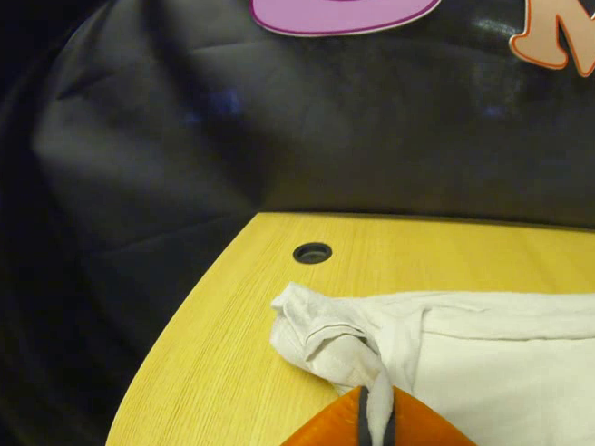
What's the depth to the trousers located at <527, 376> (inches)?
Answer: About 5.7 inches from the camera.
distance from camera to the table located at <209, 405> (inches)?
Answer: Close to 7.4 inches.
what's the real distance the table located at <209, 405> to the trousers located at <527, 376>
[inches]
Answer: Close to 10.5 inches.
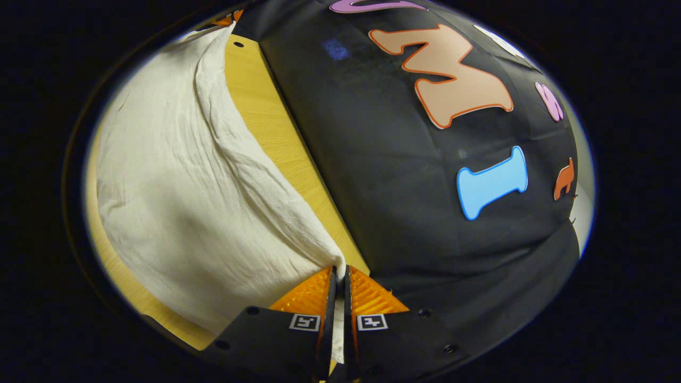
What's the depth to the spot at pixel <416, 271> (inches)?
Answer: About 19.5 inches from the camera.
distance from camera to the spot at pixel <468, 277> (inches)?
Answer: Close to 17.3 inches.
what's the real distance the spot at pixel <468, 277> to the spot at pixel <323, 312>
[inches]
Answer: Close to 27.0 inches.
